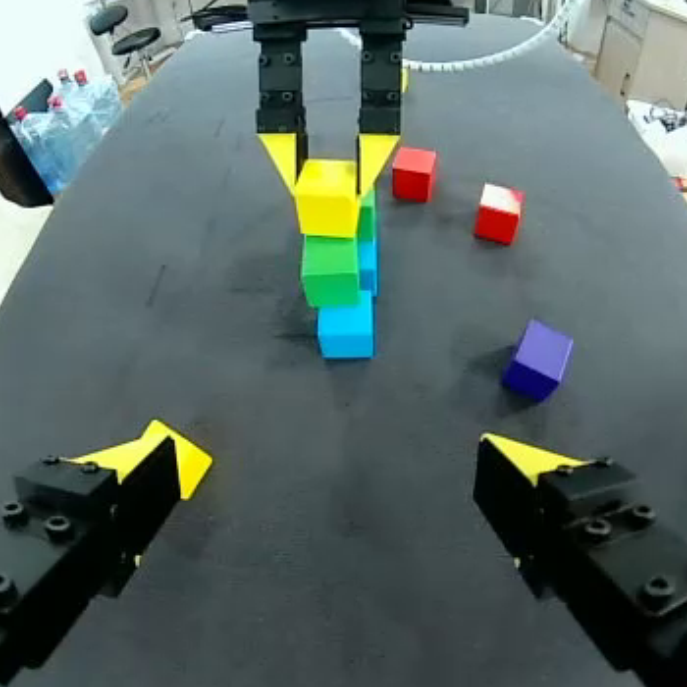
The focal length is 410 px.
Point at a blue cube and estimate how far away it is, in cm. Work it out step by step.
Pixel: (348, 328)
Edges: (318, 324), (373, 324)
Size in pixels = 373 - 318 = 55 px
Actual size ≈ 3.1 cm
Distance from the camera = focal length · actual size / size in pixels = 410 · 3.1 / 55 = 23.1 cm
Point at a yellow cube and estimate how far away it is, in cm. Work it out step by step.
Pixel: (326, 191)
Edges: (326, 159), (326, 236)
Size in pixels = 236 - 159 = 77 px
Actual size ≈ 4.2 cm
Distance from the camera = focal length · actual size / size in pixels = 410 · 4.2 / 77 = 22.4 cm
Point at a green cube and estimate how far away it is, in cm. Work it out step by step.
Pixel: (330, 260)
Edges: (329, 238), (329, 305)
Size in pixels = 305 - 238 = 67 px
Actual size ≈ 3.7 cm
Distance from the camera = focal length · actual size / size in pixels = 410 · 3.7 / 67 = 22.6 cm
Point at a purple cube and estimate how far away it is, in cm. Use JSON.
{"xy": [538, 360], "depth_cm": 20.2}
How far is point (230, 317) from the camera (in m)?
0.278
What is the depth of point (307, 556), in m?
0.182
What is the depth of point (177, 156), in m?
0.409
